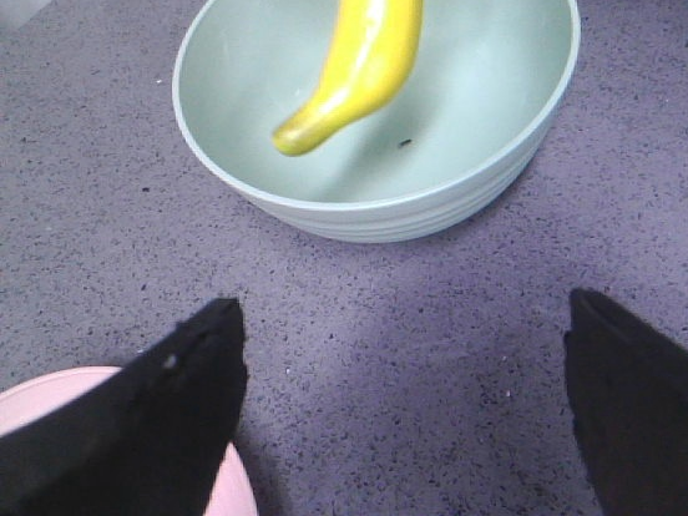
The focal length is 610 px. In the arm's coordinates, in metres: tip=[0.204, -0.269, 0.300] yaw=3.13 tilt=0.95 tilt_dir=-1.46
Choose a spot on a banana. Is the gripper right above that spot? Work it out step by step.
Banana: at (363, 30)
Where the gripper would land: (452, 499)
Error right in the picture ≈ -0.022 m
Error up in the picture ≈ 0.144 m
Picture right, in the arm's axes = (cos(yaw), sin(yaw)) = (cos(3.13), sin(3.13)) = (-1.000, 0.012)
Picture up, in the arm's axes = (-sin(yaw), cos(yaw)) = (-0.012, -1.000)
Move = error right * picture right + error up * picture up = -0.022 * (-1.000, 0.012) + 0.144 * (-0.012, -1.000) = (0.020, -0.144) m
Target = tip + move = (0.204, -0.269) + (0.020, -0.144) = (0.224, -0.413) m
Distance to move = sqrt(0.020^2 + (-0.144)^2) = 0.145 m
Lined up (within 0.02 m)? 0.145 >= 0.02, so no
